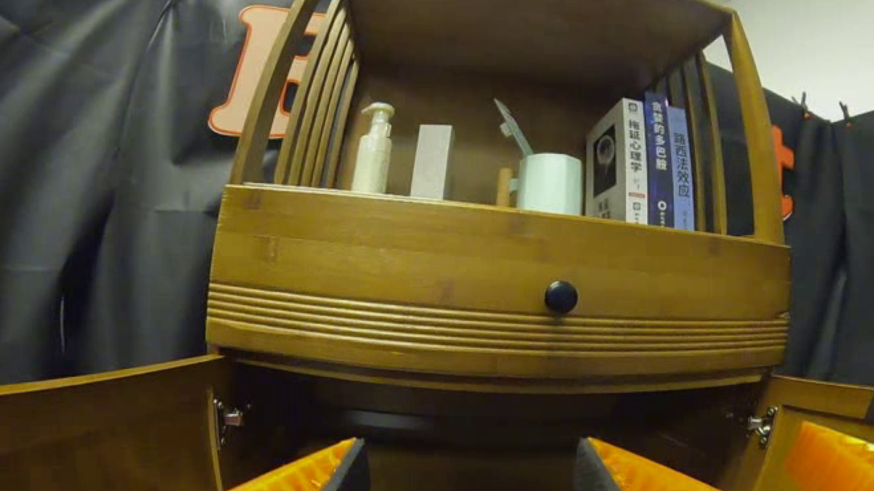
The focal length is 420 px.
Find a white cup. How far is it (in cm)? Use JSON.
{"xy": [549, 170], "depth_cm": 45.3}
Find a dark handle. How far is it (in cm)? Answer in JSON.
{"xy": [561, 293], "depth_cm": 28.8}
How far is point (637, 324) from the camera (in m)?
0.306
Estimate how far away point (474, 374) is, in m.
0.290
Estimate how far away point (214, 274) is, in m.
0.273
